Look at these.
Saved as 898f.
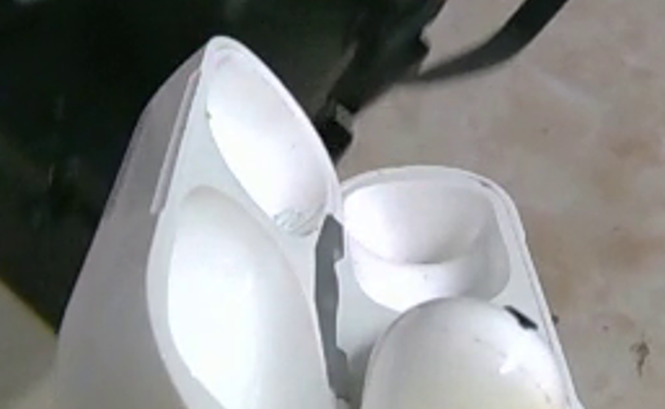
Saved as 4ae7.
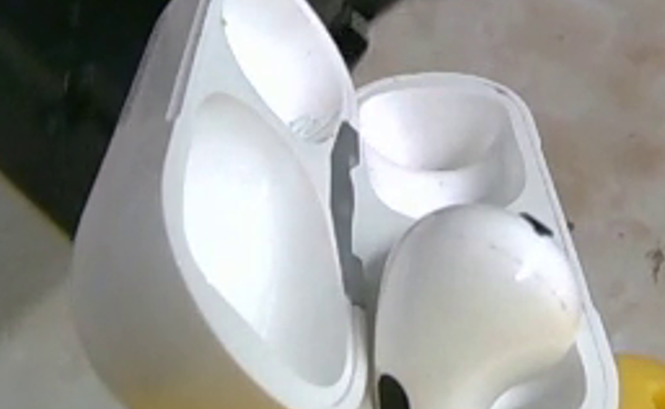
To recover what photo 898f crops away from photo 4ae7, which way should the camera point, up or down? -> down
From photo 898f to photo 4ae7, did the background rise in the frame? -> yes
